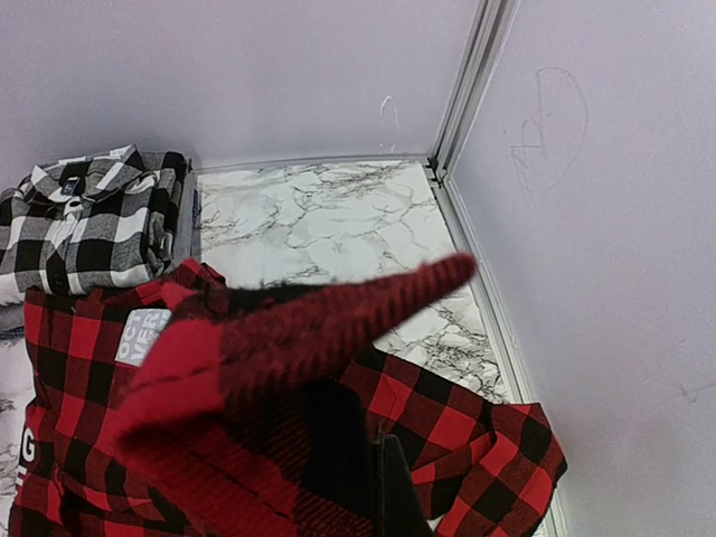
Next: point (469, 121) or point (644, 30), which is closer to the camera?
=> Point (644, 30)
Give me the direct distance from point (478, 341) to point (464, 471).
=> 14.9 centimetres
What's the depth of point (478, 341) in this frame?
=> 41.3 centimetres
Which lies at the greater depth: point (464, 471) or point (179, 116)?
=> Point (179, 116)
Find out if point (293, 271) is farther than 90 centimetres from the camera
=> No
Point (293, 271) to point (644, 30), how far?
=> 42.9 centimetres
